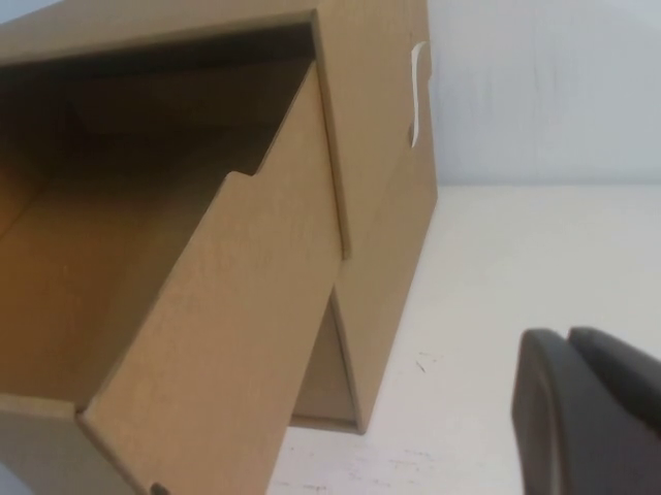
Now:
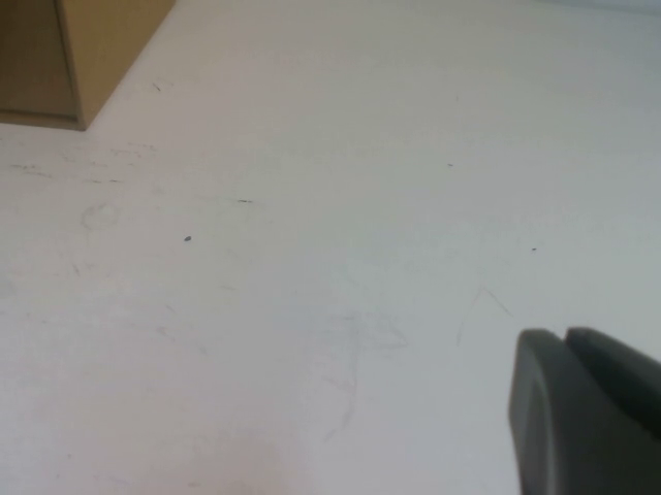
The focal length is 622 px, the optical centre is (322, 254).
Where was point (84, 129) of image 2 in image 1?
[363, 432]
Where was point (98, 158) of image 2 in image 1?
[380, 473]
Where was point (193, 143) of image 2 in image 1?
[468, 448]
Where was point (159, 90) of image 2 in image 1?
[424, 370]
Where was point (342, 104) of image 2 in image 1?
hidden
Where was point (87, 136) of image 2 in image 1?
[367, 441]
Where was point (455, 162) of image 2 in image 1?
out of view
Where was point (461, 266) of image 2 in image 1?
out of view
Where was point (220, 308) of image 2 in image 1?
out of view
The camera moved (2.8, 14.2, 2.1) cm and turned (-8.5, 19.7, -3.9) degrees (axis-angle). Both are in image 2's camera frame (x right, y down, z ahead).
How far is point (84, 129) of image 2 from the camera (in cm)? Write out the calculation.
Match in image 1: (363, 432)
Lens distortion: small
With the camera's turn undone = (363, 432) rotated by (8.5, -19.7, 3.9) degrees = (137, 335)
Parallax in y = 335 - 129 = 206 px
Pixels from centre = 335 - 254 = 81 px
Depth = (focal length × move down - pixels from centre × move ahead) / parallax = (622 × 14.2 - 81 × 2.1) / 206 = (8832.4 - 170.1) / 206 = 8662.3 / 206 = 42.0 cm
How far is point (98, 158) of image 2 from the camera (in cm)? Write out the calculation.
Match in image 1: (380, 473)
Lens distortion: small
With the camera's turn undone = (380, 473) rotated by (8.5, -19.7, 3.9) degrees = (152, 374)
Parallax in y = 374 - 158 = 216 px
Pixels from centre = 374 - 254 = 120 px
Depth = (focal length × move down - pixels from centre × move ahead) / parallax = (622 × 14.2 - 120 × 2.1) / 216 = (8832.4 - 252) / 216 = 8580.4 / 216 = 39.7 cm
